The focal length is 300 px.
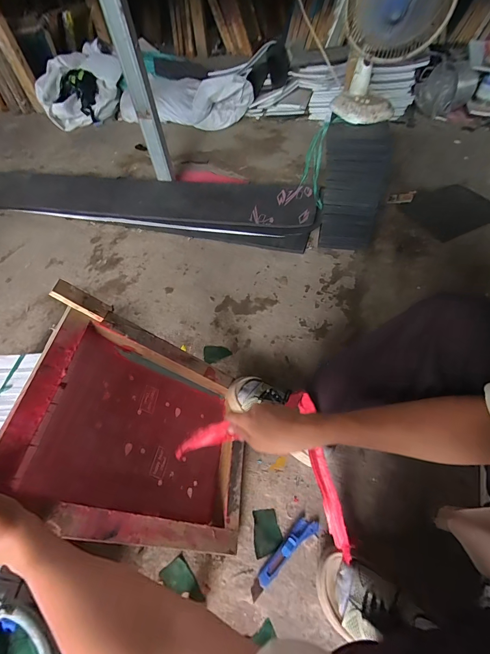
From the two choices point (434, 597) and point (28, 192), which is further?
point (28, 192)

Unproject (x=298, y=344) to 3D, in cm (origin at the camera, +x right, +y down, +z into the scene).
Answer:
(13.9, 4.2, 80.9)

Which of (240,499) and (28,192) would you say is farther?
(28,192)

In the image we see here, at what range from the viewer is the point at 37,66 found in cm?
178.0

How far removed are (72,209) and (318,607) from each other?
4.572 ft

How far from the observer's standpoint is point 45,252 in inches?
42.72

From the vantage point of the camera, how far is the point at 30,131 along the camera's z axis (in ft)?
5.74

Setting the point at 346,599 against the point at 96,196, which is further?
the point at 96,196

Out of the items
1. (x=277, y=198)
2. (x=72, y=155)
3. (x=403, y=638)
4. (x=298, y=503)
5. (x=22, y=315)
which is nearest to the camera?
(x=403, y=638)

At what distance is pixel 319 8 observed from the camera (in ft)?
6.35

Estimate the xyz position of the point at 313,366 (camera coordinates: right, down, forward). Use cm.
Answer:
(17.0, 9.4, 77.2)

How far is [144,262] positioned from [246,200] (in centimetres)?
44.3

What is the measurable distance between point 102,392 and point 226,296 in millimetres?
486

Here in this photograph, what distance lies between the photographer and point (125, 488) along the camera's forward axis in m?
0.48

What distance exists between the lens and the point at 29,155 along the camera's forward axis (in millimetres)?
1592

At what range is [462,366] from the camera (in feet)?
1.12

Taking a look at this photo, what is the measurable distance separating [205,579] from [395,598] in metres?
0.30

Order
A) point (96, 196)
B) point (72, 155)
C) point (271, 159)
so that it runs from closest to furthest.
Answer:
point (96, 196)
point (271, 159)
point (72, 155)

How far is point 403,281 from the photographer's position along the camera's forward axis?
0.91m

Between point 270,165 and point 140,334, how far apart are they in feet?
3.83

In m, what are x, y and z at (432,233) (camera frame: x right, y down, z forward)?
(0.632, -0.323, 1.023)

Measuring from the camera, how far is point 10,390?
2.088 ft

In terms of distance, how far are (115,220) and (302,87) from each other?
4.103ft
